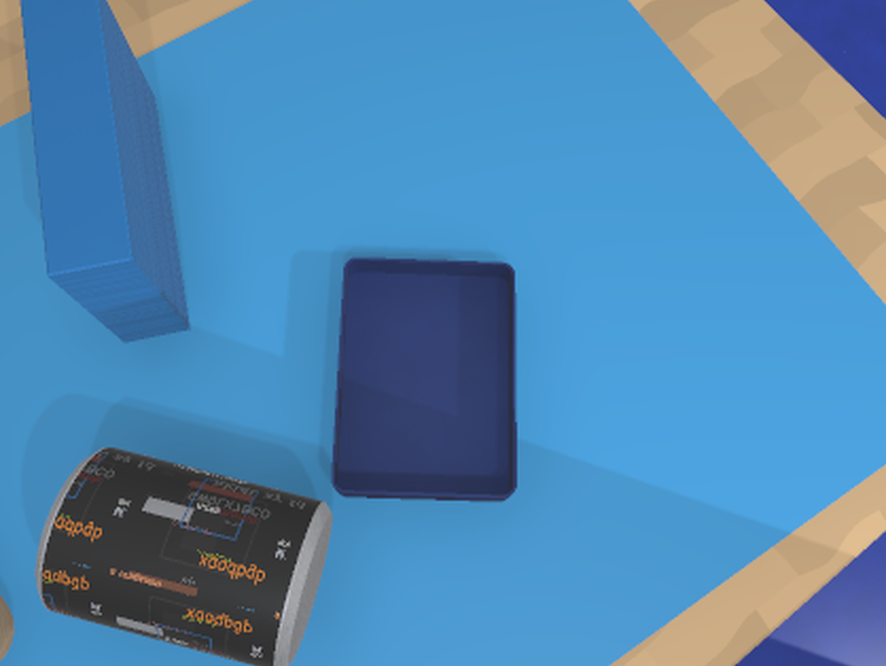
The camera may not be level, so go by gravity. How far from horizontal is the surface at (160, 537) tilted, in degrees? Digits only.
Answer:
7
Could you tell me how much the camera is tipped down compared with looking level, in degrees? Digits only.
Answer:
73
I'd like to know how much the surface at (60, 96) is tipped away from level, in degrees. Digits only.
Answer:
0
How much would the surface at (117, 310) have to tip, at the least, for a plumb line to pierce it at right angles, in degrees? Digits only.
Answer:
90
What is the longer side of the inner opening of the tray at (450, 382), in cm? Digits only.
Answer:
12
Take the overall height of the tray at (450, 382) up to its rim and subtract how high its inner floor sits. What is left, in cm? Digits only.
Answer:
2
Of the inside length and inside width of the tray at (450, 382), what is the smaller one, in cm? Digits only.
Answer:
9
